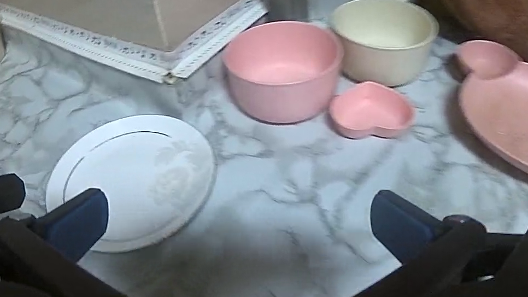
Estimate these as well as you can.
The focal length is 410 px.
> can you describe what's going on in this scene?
a gripper with dark finger pads is held open over a marbled grey and white surface. there's a white plate on the left, and a few pink and cream dishes toward the back and right. a flat brown thing with a white lacy border sits at the upper left.
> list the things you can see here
white plate, pink bowl, cream bowl, heart-shaped dish, pink plate, gripper fingers
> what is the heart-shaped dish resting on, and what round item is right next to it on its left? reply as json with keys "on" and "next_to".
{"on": "marbled surface", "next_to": "pink bowl"}
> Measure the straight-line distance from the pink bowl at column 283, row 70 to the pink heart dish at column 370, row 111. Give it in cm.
about 10.7 centimeters
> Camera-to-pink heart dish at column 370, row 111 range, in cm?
about 38.3 centimeters
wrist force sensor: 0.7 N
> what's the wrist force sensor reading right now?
the wrist force sensor reads 0.7 N.
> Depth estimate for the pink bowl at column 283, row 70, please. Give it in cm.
about 43.9 centimeters
